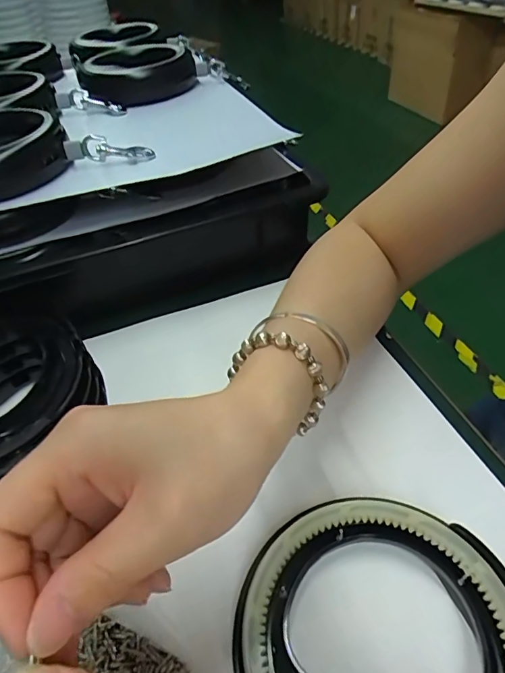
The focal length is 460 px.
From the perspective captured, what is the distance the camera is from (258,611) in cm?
21.6

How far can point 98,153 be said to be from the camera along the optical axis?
1.243 feet

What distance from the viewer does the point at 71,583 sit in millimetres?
134

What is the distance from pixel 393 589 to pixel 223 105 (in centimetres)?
55.8

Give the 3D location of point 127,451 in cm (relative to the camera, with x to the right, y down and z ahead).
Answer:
(-4.1, 3.8, 14.9)

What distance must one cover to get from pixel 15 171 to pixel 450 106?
2.253 m

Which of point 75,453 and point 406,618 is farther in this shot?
point 406,618

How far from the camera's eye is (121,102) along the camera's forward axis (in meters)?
0.482

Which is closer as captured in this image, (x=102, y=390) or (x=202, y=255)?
(x=102, y=390)

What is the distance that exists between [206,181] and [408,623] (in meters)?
0.373

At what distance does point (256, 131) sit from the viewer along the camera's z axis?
66.6 cm

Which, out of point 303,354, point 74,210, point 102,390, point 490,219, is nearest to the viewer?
point 303,354

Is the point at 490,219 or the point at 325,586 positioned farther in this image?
the point at 490,219

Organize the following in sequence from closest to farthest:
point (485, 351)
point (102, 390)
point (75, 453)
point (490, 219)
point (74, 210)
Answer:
point (75, 453) → point (490, 219) → point (102, 390) → point (74, 210) → point (485, 351)

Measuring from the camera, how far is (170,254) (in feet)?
1.306

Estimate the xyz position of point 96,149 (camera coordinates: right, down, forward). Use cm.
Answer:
(-12.8, -15.4, 37.6)

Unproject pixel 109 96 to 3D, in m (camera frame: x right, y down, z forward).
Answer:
(-0.150, -0.252, 0.479)

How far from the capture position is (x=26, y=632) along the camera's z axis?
0.128m

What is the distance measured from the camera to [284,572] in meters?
0.230

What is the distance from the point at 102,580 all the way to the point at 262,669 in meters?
0.108

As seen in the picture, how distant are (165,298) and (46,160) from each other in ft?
0.478

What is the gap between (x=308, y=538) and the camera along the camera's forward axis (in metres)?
0.241

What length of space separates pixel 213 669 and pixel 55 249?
301mm
